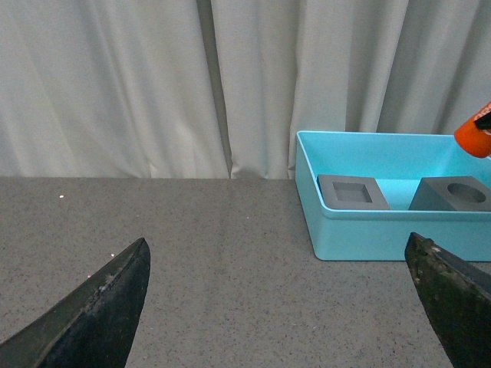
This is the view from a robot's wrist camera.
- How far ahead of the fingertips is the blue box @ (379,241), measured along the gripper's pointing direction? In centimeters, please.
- 24.6 centimeters
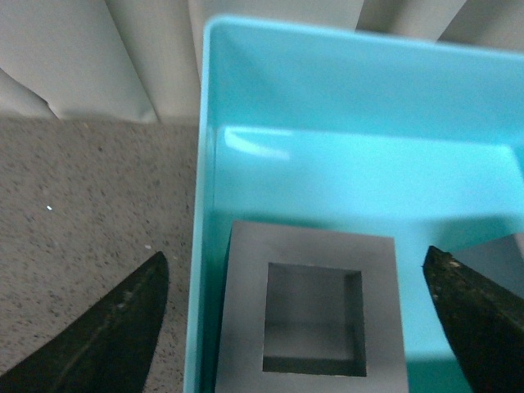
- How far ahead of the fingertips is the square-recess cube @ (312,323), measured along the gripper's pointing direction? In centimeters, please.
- 3.1 centimeters
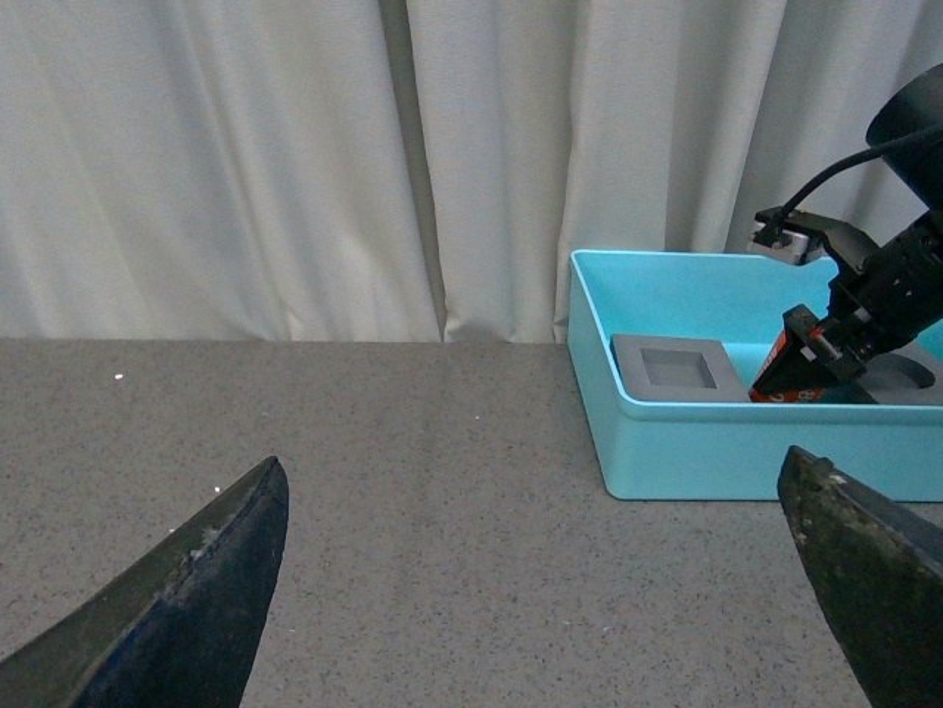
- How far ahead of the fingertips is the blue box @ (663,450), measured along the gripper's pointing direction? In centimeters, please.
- 24.3 centimeters
